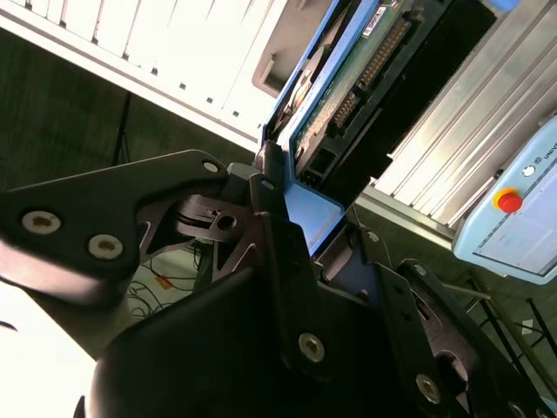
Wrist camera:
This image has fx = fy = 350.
The z-distance from the camera to the surface at 323,94 is 15.0 centimeters.
The surface at 304,115 sits 15.7 centimeters from the camera.
The surface at 115,147 and the surface at 90,148 are 10.9 centimeters apart.
Between the surface at 115,147 and the surface at 465,229, the nearer to the camera turns out to be the surface at 465,229.
